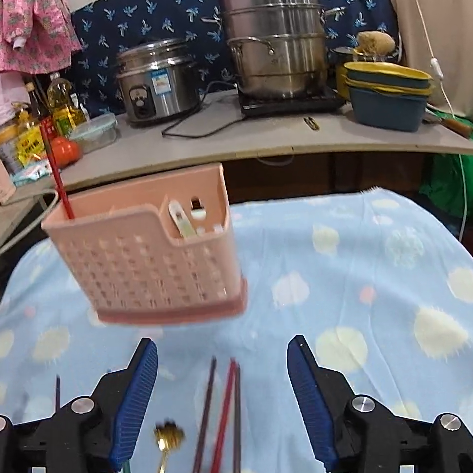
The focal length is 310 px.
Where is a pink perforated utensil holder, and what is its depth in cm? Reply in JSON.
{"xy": [140, 274], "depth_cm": 30.0}
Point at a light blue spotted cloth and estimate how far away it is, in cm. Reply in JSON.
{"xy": [393, 306], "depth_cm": 28.4}
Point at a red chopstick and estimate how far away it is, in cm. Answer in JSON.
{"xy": [210, 387], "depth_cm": 27.4}
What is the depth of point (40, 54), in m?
0.810
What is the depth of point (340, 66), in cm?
73.9
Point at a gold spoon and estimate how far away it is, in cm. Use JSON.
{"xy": [168, 434], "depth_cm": 23.7}
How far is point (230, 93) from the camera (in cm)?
102.1
